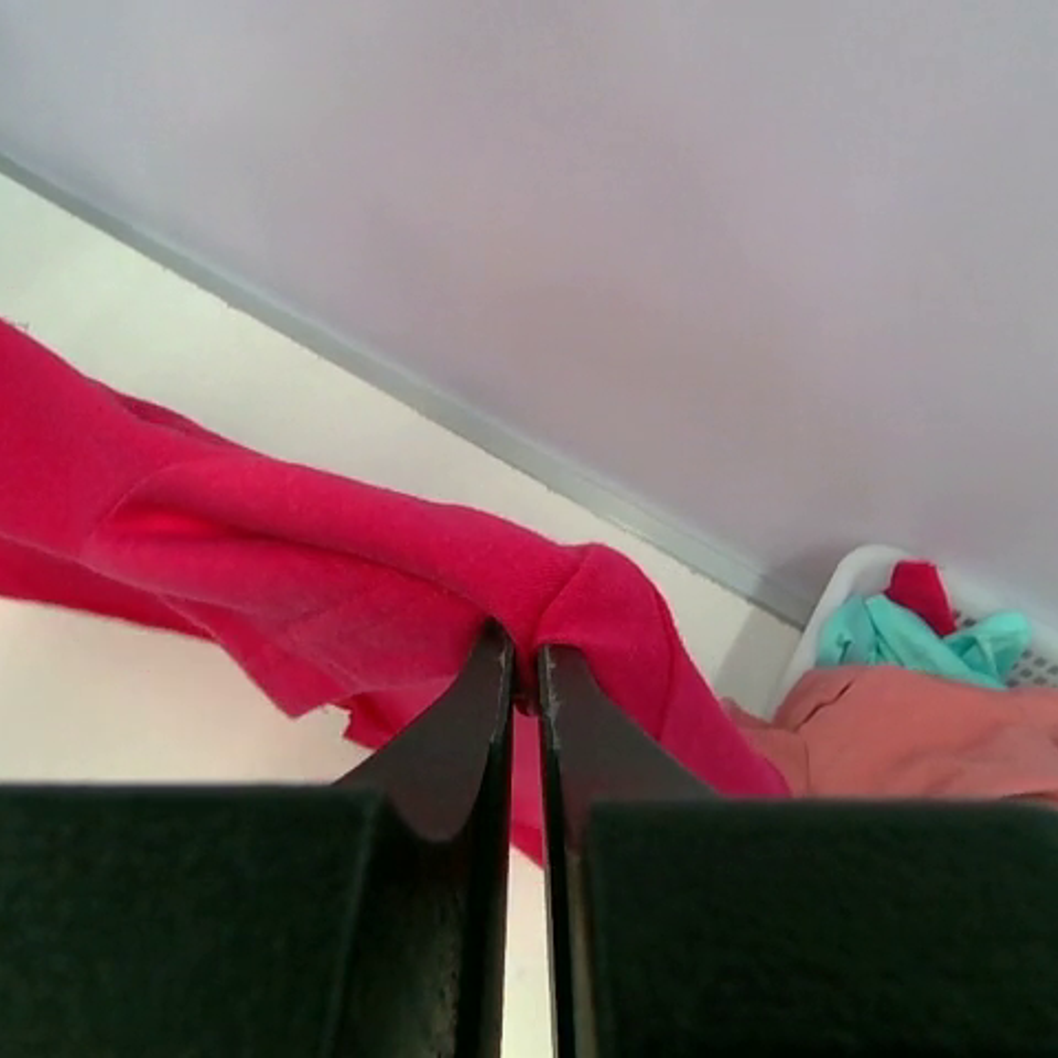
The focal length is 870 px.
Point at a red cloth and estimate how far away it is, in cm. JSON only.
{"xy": [918, 589], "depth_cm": 55.5}
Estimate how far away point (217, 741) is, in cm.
56.1
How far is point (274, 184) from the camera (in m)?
0.63
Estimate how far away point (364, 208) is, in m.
0.60
